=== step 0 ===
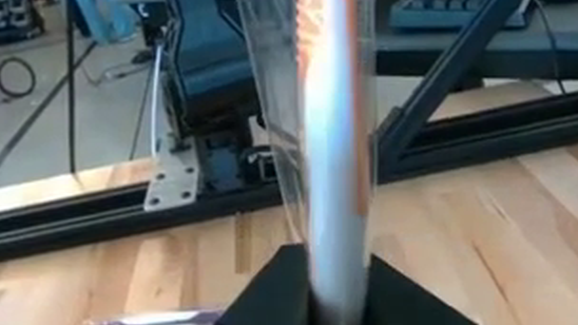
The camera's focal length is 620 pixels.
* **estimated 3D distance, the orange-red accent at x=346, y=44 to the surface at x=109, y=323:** 41 cm
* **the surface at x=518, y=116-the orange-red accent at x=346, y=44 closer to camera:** The orange-red accent at x=346, y=44
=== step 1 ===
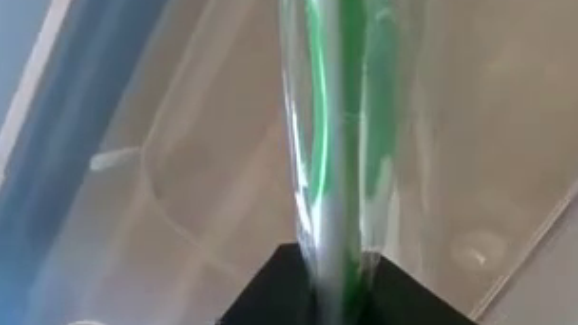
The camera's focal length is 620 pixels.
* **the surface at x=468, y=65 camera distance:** 17 cm
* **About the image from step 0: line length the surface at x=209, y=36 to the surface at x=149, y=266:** 20 cm
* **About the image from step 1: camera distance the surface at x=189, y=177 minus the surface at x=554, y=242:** 3 cm
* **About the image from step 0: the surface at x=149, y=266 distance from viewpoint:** 52 cm
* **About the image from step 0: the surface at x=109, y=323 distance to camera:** 44 cm
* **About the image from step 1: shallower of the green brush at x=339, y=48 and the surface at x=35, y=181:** The green brush at x=339, y=48
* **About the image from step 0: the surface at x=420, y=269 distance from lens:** 45 cm
